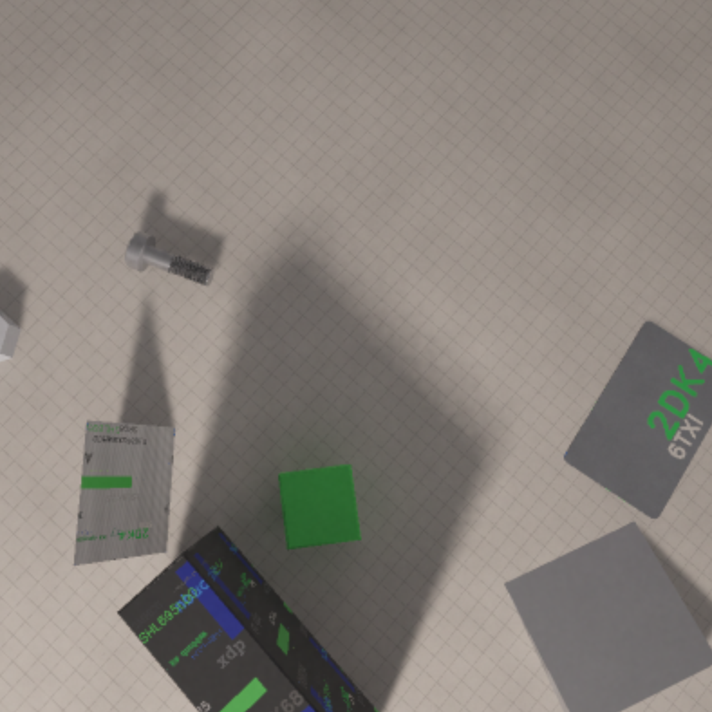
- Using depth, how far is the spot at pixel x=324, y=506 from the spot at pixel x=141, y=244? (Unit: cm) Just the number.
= 15.2
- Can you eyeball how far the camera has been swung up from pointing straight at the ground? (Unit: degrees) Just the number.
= 10
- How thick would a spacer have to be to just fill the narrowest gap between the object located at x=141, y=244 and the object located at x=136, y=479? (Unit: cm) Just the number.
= 7.1
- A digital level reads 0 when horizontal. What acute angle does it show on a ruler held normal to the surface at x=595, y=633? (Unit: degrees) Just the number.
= 78
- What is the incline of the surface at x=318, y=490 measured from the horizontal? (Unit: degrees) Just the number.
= 0
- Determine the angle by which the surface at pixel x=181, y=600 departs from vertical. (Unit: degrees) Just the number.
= 90
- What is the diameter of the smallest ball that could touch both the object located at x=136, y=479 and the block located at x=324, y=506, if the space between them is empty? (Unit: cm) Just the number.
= 5.3
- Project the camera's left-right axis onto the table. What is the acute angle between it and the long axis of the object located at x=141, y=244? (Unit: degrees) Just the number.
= 20
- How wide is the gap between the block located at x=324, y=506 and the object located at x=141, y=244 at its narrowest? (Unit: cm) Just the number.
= 9.9
